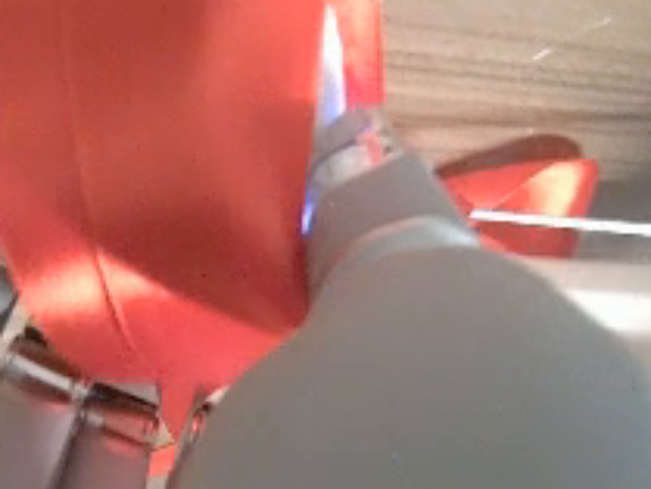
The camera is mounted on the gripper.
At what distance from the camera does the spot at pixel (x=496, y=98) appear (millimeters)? ~279 millimeters.
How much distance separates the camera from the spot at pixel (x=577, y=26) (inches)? ~10.5 inches.
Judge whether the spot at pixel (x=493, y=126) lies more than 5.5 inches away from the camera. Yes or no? Yes.
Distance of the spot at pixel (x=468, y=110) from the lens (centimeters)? ~27.9 centimeters.
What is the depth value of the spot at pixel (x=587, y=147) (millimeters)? ~324 millimeters.
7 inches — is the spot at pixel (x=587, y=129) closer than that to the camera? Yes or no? No.
